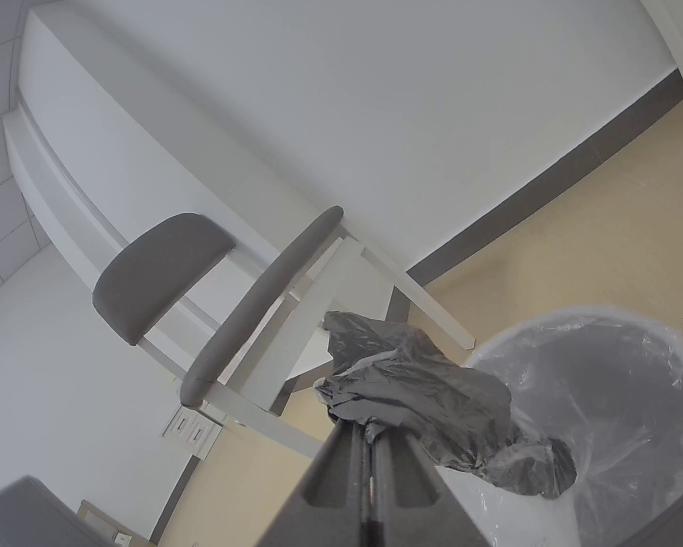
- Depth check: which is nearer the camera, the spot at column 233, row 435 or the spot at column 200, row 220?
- The spot at column 200, row 220
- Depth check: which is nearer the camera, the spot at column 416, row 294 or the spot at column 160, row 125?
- The spot at column 416, row 294
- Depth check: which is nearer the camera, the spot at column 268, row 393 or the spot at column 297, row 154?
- The spot at column 268, row 393
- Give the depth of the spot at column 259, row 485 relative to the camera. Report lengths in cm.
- 82 cm
